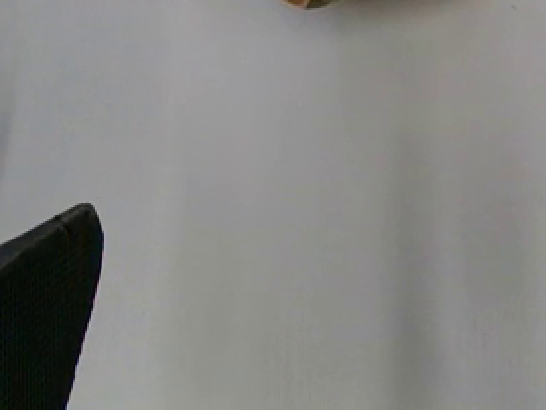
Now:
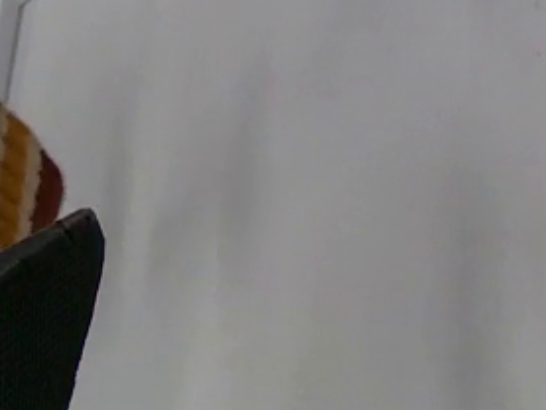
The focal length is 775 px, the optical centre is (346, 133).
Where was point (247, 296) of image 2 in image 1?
[198, 278]
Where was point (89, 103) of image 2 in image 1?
[18, 69]
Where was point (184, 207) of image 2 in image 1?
[126, 182]
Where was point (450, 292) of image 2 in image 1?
[423, 268]
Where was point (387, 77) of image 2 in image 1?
[349, 34]
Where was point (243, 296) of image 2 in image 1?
[194, 279]
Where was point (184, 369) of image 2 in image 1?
[129, 361]
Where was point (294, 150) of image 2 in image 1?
[248, 116]
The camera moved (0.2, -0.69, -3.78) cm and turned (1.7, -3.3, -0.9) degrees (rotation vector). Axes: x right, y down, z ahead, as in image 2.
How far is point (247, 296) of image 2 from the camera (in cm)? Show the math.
Same point in image 1: (198, 278)
Lens distortion: small
Without the rotation = (198, 278) rotated by (-1.7, 3.3, 0.9) degrees = (241, 298)
Parallax in x = 241 - 247 = -6 px, too small to triangulate
Estimated depth ≈ 39.5 cm
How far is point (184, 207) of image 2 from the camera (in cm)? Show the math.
Same point in image 1: (126, 182)
Lens distortion: small
Without the rotation = (126, 182) rotated by (-1.7, 3.3, 0.9) degrees = (172, 201)
Parallax in x = 172 - 184 = -12 px
Pixels from centre = 172 - 346 = -174 px
Depth = (focal length * move right - pixels from centre * move ahead) / parallax = (775 * 0.2 - (-174) * (-3.78)) / (-12) = (155 - 657.72) / (-12) = -502.72 / (-12) = 41.9 cm
